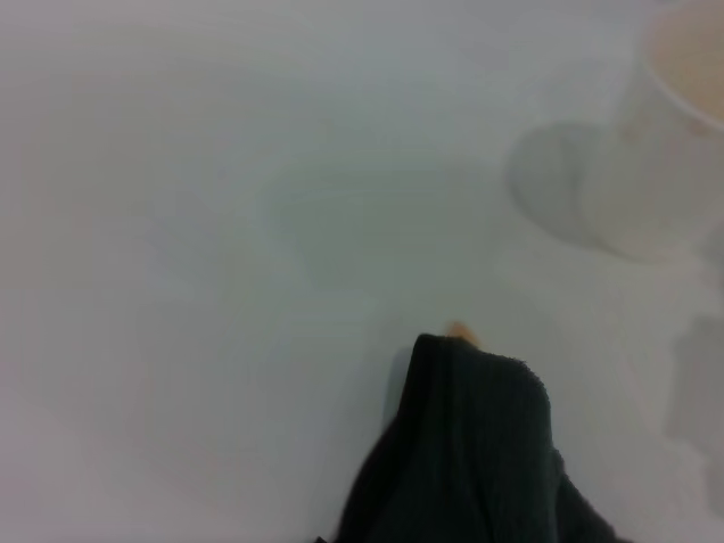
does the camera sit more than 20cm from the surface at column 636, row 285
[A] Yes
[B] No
[A]
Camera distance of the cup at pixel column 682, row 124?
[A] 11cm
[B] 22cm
[B]
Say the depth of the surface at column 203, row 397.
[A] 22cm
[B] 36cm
[A]
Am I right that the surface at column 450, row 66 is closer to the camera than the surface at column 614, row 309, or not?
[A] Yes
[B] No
[B]
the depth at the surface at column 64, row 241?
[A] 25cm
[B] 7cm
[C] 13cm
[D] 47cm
[A]
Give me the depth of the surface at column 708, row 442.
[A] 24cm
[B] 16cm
[A]
